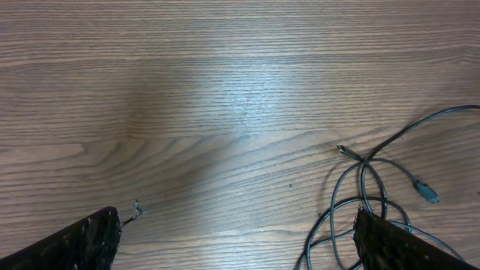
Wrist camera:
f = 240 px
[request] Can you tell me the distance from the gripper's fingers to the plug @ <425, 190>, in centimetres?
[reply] 34.5
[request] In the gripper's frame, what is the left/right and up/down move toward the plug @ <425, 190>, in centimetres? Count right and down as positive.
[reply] 25.1, 14.0
